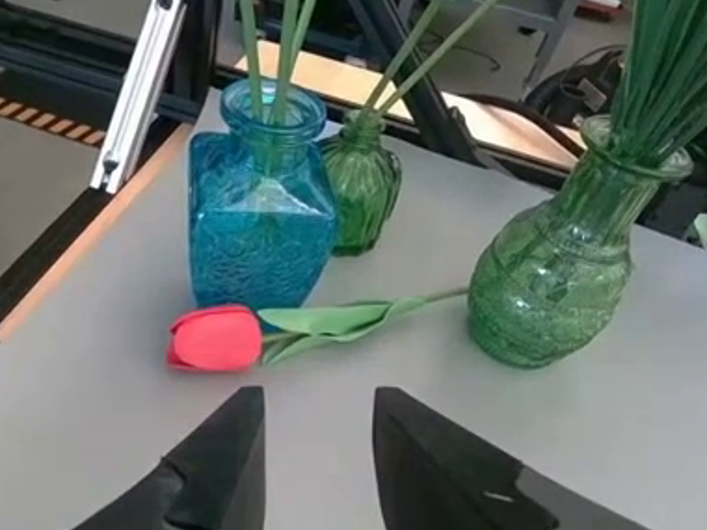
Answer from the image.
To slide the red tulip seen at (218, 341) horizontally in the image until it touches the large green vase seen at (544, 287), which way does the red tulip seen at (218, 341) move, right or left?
Right
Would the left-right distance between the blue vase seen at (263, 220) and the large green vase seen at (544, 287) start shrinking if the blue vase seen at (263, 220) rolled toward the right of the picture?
Yes
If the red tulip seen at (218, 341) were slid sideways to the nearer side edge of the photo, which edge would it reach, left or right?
Left
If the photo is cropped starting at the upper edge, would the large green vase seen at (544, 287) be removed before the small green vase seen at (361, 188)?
No
